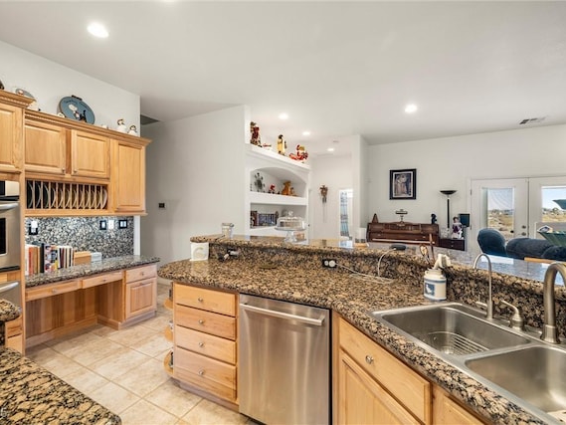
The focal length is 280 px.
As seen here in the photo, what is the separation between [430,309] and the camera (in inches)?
56.0

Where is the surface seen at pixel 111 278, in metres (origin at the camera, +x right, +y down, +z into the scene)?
(-1.86, 0.71, 2.93)

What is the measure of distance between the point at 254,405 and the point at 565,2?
3678 millimetres

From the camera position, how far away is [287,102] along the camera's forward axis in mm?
4039

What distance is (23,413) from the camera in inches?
22.9

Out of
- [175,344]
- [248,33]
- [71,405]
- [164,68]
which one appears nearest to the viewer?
[71,405]

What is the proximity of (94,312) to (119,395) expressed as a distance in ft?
5.38

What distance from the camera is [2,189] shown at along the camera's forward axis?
2040 mm

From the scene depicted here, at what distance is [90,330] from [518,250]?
5205 millimetres

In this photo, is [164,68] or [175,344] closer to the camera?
[175,344]

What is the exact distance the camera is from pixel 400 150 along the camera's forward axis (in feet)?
21.5

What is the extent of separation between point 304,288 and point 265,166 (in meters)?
3.28

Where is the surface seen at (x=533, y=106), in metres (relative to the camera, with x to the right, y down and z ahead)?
(3.72, -1.57, 4.32)

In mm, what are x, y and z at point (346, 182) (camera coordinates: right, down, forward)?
(1700, -804, 7559)

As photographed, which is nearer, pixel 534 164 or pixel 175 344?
pixel 175 344

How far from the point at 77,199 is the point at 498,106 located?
581cm

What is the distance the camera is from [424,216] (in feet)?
20.8

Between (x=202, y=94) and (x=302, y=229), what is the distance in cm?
240

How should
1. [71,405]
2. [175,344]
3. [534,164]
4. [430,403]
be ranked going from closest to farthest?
[71,405], [430,403], [175,344], [534,164]

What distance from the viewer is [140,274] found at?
3.23 metres

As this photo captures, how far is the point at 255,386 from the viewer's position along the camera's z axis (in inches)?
67.4

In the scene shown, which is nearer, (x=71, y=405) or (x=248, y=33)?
(x=71, y=405)

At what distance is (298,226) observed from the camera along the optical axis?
2.49 m
